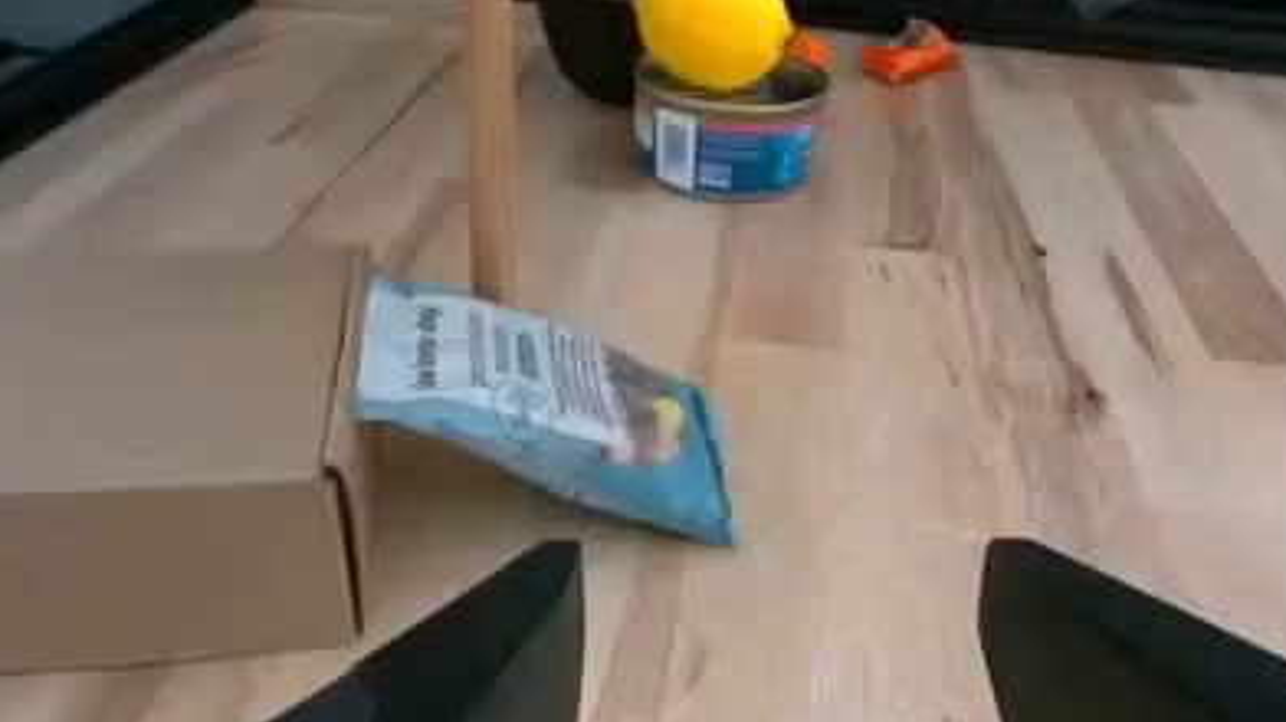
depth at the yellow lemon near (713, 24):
0.439 meters
